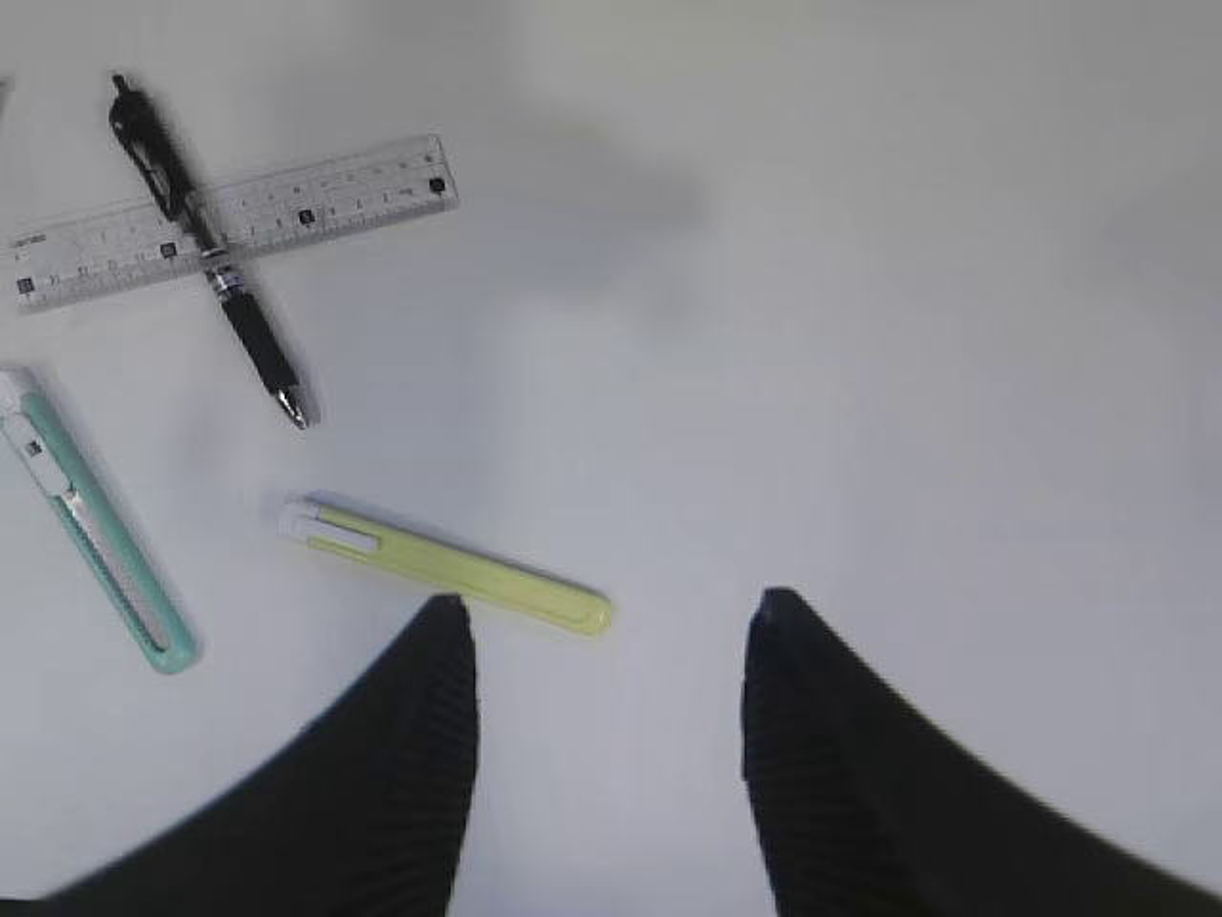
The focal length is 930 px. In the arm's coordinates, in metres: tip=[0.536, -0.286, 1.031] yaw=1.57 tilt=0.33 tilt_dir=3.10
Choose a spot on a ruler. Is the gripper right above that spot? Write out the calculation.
Ruler: pixel (73, 258)
Spot straight below the gripper: (585, 430)
Offset right in the picture ≈ -0.183 m
Offset up in the picture ≈ 0.064 m
Picture right, in the arm's axes = (cos(yaw), sin(yaw)) = (cos(1.57), sin(1.57)) = (0.001, 1.000)
Picture up, in the arm's axes = (-sin(yaw), cos(yaw)) = (-1.000, 0.001)
Move = offset right × picture right + offset up × picture up = -0.183 × (0.001, 1.000) + 0.064 × (-1.000, 0.001) = (-0.064, -0.183) m
Goal = tip + move = (0.536, -0.286) + (-0.064, -0.183) = (0.472, -0.469) m
Distance to move = √((-0.064)² + (-0.183)²) = 0.194 m
Lined up (within 0.02 m)? 0.194 ≥ 0.02, so no
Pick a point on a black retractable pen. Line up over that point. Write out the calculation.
Black retractable pen: pixel (138, 128)
Spot straight below the gripper: (585, 430)
Offset right in the picture ≈ -0.163 m
Offset up in the picture ≈ 0.112 m
Picture right, in the arm's axes = (cos(yaw), sin(yaw)) = (cos(1.57), sin(1.57)) = (0.001, 1.000)
Picture up, in the arm's axes = (-sin(yaw), cos(yaw)) = (-1.000, 0.001)
Move = offset right × picture right + offset up × picture up = -0.163 × (0.001, 1.000) + 0.112 × (-1.000, 0.001) = (-0.112, -0.163) m
Goal = tip + move = (0.536, -0.286) + (-0.112, -0.163) = (0.424, -0.449) m
Distance to move = √((-0.112)² + (-0.163)²) = 0.198 m
Lined up before the move (within 0.02 m)? 0.198 ≥ 0.02, so no
